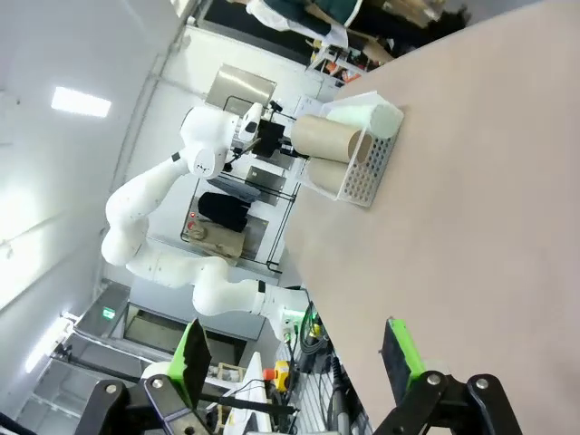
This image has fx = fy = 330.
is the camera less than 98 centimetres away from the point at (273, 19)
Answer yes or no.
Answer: no
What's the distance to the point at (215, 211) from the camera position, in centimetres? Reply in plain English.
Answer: The point at (215, 211) lies at roughly 404 centimetres from the camera.
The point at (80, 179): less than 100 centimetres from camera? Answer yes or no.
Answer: no
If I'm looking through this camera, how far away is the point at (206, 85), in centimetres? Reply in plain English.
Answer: From the viewpoint of this photo, the point at (206, 85) is 375 centimetres away.
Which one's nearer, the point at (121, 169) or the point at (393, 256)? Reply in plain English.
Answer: Looking at the point at (121, 169) and the point at (393, 256), the camera sits closer to the point at (393, 256).
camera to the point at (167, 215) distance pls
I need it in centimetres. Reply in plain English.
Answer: The estimated depth of the point at (167, 215) from the camera is 405 centimetres.
